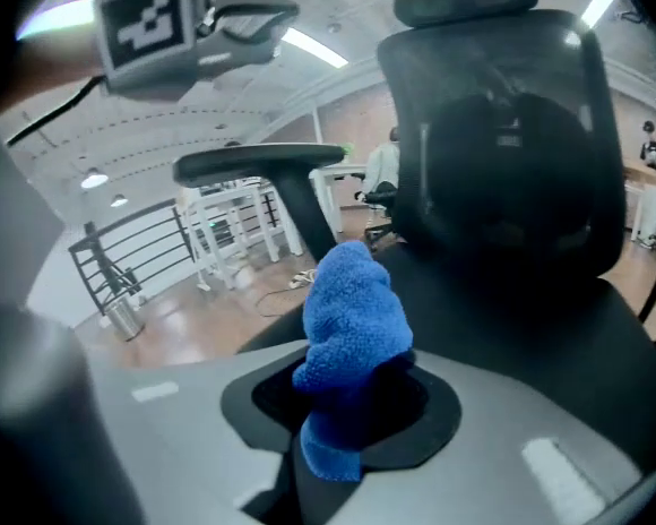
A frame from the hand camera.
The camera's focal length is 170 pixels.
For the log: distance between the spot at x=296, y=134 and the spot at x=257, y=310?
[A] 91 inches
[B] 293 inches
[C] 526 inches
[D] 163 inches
D
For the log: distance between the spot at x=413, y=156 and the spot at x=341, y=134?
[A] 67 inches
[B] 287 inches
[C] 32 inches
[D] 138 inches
D
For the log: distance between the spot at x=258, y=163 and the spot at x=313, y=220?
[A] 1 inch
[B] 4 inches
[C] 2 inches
B
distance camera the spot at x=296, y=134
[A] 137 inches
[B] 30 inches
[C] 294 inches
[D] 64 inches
A
